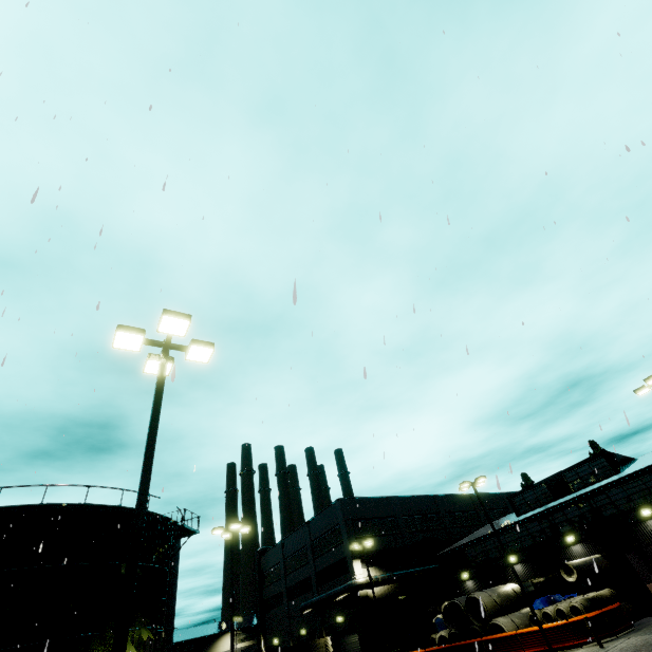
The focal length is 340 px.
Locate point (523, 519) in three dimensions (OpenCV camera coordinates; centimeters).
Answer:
(1820, 1797, 3120)

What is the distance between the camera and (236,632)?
201 ft

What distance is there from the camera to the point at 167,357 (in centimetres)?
887

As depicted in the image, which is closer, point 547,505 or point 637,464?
point 637,464

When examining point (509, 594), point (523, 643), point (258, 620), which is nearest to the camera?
point (523, 643)

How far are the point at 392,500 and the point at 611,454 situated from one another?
24066 mm

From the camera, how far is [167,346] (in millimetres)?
9107

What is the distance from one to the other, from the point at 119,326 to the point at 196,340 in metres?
1.84

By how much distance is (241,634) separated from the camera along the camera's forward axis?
6367 cm

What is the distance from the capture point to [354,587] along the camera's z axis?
108 feet

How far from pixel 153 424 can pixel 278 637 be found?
53.0 m

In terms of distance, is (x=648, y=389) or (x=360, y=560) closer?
(x=648, y=389)

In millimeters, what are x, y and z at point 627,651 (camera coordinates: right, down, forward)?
(13906, 15111, 15585)

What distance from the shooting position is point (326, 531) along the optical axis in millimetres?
40579

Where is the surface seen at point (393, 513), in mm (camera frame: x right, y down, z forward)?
(8336, 23479, 42225)

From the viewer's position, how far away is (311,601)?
37740mm

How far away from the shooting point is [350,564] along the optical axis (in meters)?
35.5

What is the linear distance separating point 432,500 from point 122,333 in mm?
49523

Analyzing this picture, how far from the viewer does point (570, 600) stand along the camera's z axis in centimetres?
2409

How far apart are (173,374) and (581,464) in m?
39.5

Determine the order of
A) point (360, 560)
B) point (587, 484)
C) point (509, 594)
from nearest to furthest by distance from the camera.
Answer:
point (509, 594)
point (587, 484)
point (360, 560)

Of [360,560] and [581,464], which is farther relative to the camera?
[360,560]

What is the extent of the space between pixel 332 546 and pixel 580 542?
960 inches
